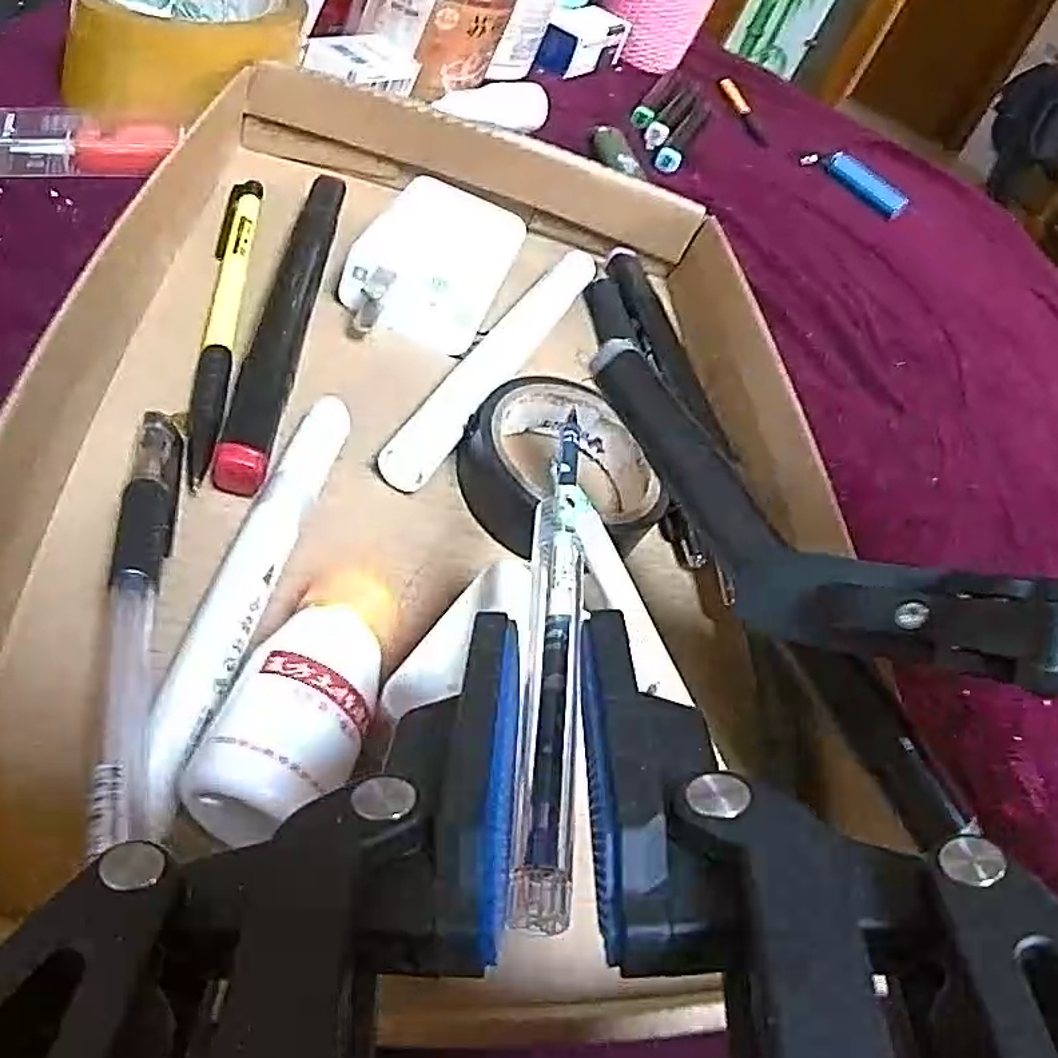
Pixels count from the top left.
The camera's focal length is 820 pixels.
Query: To reach the brown tape roll starting at the white charger, which would be the wrong way to move in the image, right or left? Format: JSON
Result: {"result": "right"}
Query: To tow the brown tape roll further from the centre of the photo, which side of it should the rope be tied to, right or left? Format: JSON
Result: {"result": "left"}
Query: In photo terms, if a rope tied to the white bottle seen at (x=291, y=710) is pulled rightwards, does the white bottle seen at (x=291, y=710) move away from the centre or toward the centre? Format: JSON
Result: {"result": "toward the centre"}
